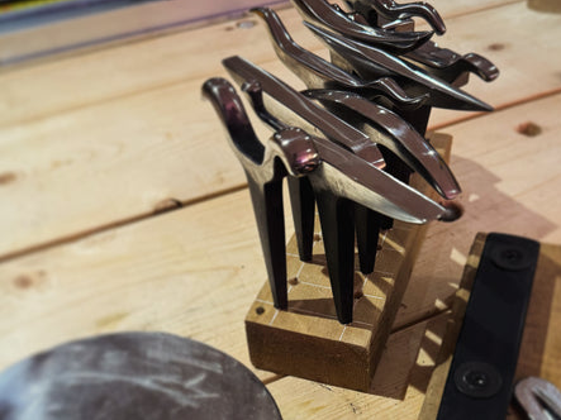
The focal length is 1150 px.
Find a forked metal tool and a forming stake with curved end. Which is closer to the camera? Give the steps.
Forked metal tool: pixel (324, 182), depth ≈ 62.4 cm
Forming stake with curved end: pixel (397, 70), depth ≈ 70.5 cm
Compare the depths: 62.4 < 70.5
Answer: forked metal tool
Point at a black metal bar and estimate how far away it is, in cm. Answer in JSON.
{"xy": [491, 332], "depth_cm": 72.2}
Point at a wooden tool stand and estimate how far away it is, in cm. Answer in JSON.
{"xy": [317, 319], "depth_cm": 69.1}
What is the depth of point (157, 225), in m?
0.775
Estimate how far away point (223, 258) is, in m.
0.777
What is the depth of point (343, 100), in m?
0.686
